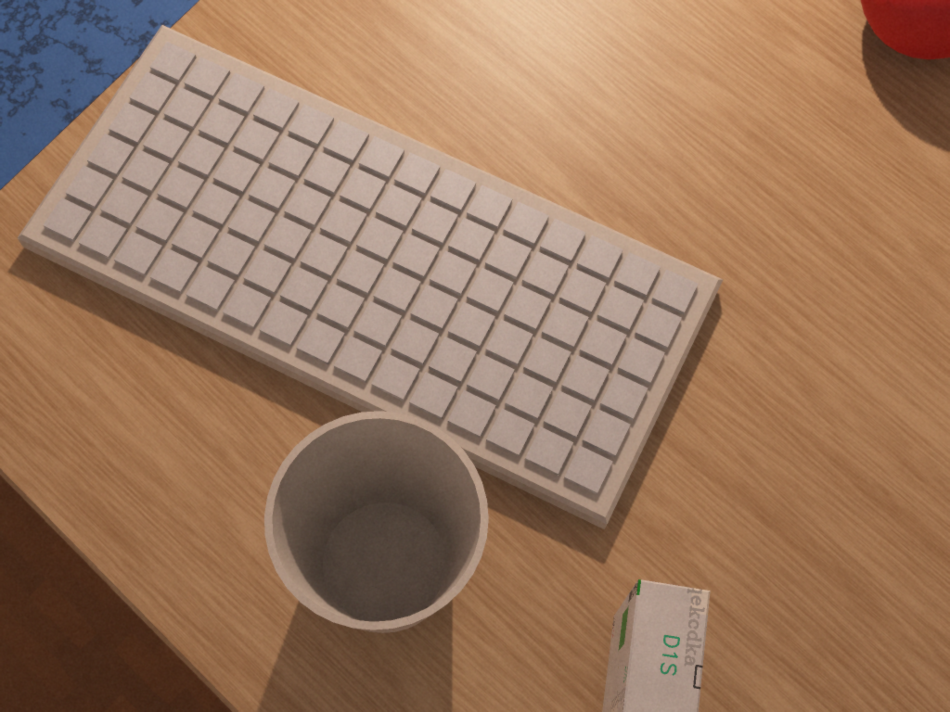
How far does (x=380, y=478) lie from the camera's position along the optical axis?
599mm

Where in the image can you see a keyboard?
[378, 270]

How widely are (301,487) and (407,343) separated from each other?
10.1cm

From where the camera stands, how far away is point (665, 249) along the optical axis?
26.46 inches

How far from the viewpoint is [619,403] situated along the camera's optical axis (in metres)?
0.63

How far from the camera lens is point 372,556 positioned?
0.61 m

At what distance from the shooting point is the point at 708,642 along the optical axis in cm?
60.8

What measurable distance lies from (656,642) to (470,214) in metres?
0.23

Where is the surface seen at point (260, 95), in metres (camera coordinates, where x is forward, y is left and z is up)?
(0.679, 0.104, 0.125)

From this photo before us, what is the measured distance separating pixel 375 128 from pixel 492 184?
0.06 m

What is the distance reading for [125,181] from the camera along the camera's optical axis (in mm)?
662

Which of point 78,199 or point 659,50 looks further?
point 659,50

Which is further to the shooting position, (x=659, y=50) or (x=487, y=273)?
(x=659, y=50)

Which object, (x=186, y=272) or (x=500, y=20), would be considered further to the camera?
(x=500, y=20)

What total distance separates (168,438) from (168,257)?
8.4cm

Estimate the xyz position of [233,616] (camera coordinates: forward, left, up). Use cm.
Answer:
(60.7, 10.4, -11.2)

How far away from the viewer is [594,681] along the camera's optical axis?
60.1 centimetres

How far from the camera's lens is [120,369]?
64.4 cm
